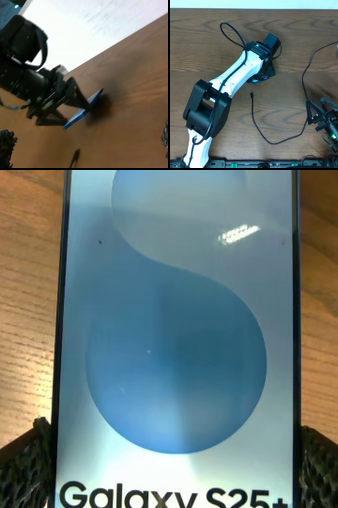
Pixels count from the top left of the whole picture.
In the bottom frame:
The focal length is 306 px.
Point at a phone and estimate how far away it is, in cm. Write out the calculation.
Position in the image: (176, 339)
Endpoints: (56, 339), (299, 339)
Size in pixels = 299 - 56 = 243 px
True size ≈ 7.1 cm
Depth = focal length · true size / size in pixels = 306 · 7.1 / 243 = 8.9 cm
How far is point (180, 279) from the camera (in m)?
0.088
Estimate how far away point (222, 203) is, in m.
0.090
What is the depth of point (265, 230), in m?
0.090
